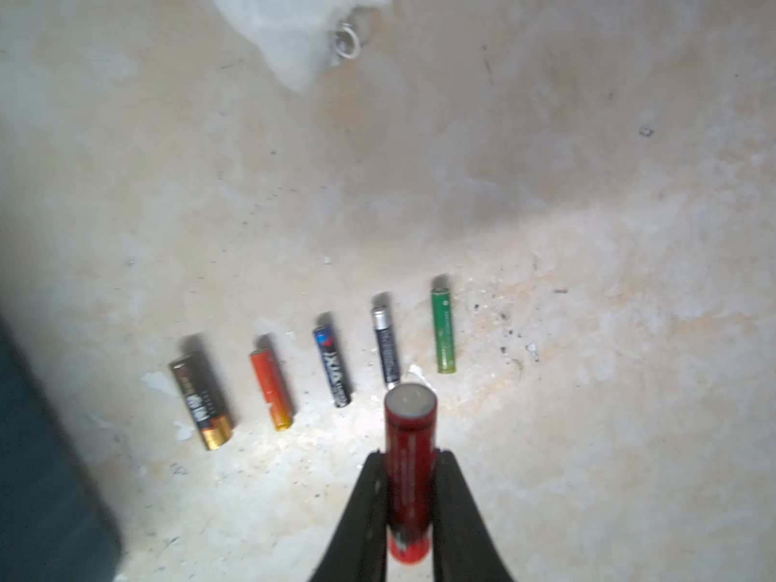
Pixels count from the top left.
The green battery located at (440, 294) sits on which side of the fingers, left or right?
Right.
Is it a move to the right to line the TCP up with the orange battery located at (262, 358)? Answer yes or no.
No.
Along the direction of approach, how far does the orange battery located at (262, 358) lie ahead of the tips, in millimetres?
74 mm.
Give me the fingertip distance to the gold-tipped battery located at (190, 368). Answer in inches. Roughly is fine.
5 in.
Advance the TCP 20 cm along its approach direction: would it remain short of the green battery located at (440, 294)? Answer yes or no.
No.
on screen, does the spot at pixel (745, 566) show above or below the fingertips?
Below.
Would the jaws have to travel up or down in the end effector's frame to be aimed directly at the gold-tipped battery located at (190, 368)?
Down.
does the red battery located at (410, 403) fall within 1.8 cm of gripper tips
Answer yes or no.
No.
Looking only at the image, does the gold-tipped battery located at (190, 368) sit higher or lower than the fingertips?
Higher.
